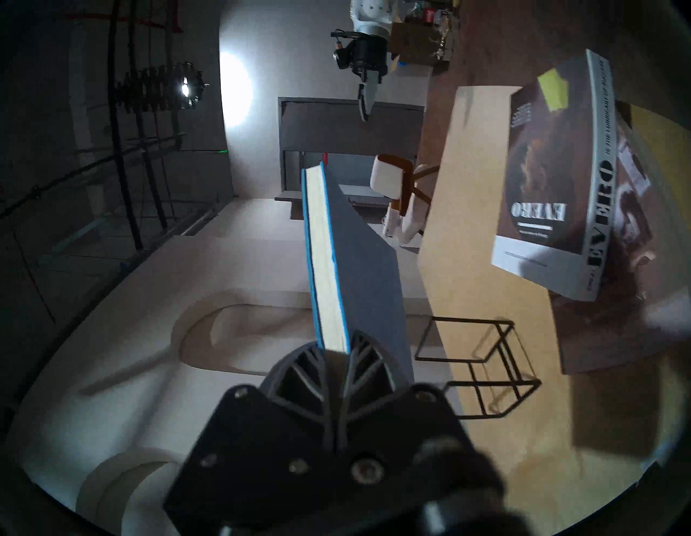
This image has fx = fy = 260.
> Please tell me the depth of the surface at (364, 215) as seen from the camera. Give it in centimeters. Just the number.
384.7
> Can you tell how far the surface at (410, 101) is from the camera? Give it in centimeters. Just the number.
349.0
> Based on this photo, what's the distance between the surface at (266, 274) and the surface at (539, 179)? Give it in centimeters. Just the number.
222.1
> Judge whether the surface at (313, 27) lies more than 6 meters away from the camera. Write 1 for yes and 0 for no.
0
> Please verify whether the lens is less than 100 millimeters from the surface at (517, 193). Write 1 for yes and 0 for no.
0
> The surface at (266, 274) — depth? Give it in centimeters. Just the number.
230.2
